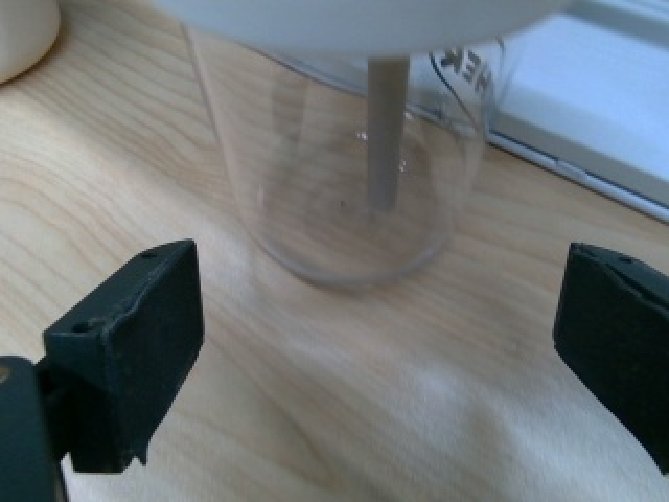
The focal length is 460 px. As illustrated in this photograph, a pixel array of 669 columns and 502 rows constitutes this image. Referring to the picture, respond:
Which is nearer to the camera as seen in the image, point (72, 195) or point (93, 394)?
point (93, 394)

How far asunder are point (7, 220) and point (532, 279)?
0.583ft

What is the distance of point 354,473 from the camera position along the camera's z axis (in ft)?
0.370

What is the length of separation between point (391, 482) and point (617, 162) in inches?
4.83

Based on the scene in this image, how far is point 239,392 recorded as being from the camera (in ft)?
0.408

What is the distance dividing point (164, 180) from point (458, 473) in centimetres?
13.5

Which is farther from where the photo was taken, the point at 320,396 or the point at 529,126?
the point at 529,126

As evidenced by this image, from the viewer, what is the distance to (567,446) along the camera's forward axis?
115 mm

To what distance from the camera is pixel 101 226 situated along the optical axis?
156 millimetres

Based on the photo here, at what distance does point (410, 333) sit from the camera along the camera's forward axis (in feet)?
0.435

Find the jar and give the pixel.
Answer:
[350, 178]

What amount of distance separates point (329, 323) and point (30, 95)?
0.552 feet

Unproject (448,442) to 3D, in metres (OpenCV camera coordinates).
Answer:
(0.029, 0.049, 0.116)

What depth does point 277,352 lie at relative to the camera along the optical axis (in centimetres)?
13.1

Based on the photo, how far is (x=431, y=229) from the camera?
0.152m

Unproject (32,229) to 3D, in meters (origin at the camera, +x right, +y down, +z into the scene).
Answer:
(-0.103, -0.008, 0.157)

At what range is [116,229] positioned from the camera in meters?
0.156

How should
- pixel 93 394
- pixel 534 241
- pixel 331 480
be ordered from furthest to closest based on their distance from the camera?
pixel 534 241
pixel 331 480
pixel 93 394
